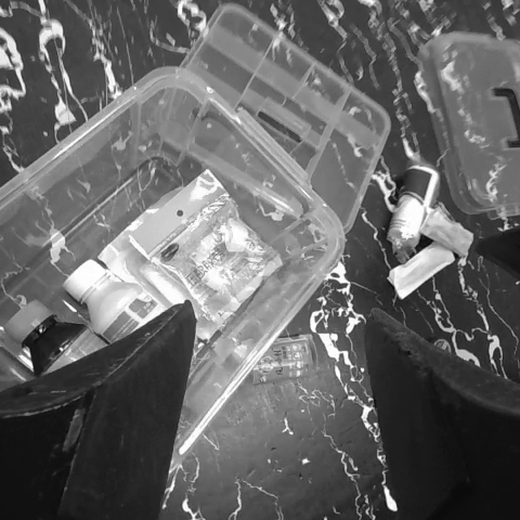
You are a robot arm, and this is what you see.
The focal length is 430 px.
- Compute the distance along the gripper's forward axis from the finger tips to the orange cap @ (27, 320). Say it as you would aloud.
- Seven centimetres
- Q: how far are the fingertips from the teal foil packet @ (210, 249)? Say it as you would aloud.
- Nineteen centimetres
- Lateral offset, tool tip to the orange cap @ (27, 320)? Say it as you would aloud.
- Left: seventeen centimetres
